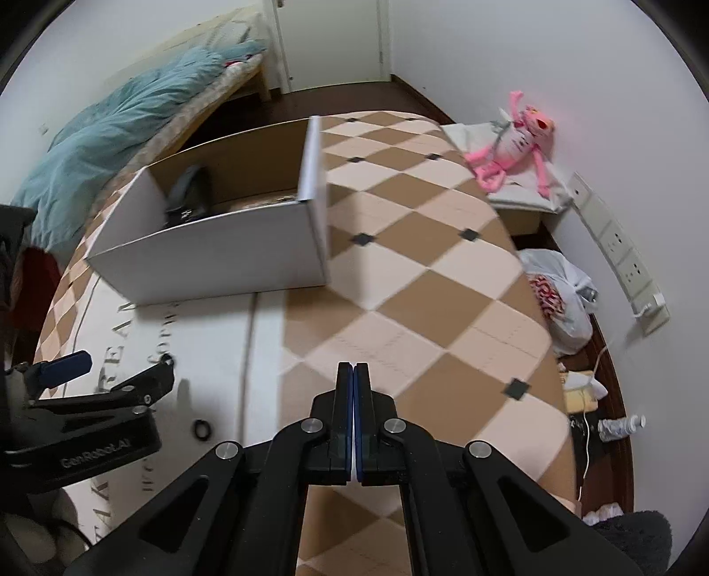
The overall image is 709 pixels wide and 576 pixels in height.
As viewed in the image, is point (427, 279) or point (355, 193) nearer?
point (427, 279)

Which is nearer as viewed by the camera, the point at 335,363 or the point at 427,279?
the point at 335,363

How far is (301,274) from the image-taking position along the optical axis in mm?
169

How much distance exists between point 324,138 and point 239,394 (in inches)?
11.90

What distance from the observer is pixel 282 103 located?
5.350 feet

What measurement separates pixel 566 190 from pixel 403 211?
0.668 meters

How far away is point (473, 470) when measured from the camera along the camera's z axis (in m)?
0.057

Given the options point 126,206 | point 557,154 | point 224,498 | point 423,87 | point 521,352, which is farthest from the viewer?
point 423,87

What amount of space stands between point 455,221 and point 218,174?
21.6 centimetres

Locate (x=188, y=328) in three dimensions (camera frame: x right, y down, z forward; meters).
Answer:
(-0.118, 0.019, 0.172)

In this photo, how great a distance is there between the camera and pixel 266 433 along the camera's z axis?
0.440 ft

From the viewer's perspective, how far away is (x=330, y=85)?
1.799m

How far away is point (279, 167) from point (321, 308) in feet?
0.461

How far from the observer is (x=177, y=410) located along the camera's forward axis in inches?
5.55

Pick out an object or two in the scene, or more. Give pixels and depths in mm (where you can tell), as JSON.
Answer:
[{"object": "dark wood floor", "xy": [355, 98], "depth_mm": 1557}, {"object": "rumpled teal duvet", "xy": [132, 114]}, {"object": "bed", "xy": [213, 101], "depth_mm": 776}, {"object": "wall sockets", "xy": [620, 253]}, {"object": "white door", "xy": [332, 40]}, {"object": "pink plush toy", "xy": [516, 142], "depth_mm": 572}]

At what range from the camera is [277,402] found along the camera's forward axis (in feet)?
0.469

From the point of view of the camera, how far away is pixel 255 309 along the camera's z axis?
0.176 meters

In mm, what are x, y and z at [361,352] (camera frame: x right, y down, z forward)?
(5, 29, 155)
